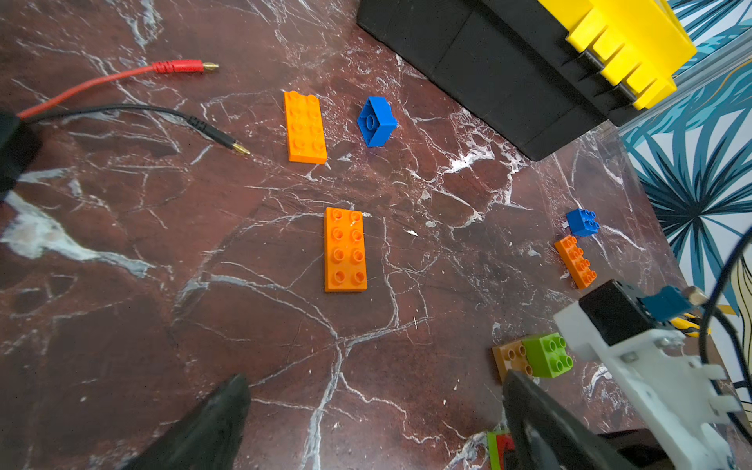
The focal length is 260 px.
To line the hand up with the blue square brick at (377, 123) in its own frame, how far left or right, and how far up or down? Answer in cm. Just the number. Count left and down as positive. -0.3, -6.3
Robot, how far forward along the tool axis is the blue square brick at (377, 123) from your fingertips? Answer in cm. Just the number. 21.1
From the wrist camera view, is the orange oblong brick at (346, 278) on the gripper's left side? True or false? True.
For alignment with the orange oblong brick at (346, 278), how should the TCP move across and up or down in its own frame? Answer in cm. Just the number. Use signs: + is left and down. 2.2, 2.9
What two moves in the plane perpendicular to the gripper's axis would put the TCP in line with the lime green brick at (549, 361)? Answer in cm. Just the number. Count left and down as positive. -15.9, 11.7
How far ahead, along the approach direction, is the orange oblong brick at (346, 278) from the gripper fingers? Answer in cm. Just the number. 10.1
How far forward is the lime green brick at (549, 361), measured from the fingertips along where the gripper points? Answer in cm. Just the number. 10.2
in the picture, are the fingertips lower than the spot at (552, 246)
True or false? True.
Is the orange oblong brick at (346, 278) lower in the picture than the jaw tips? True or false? False.
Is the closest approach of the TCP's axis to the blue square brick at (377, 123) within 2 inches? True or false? False.
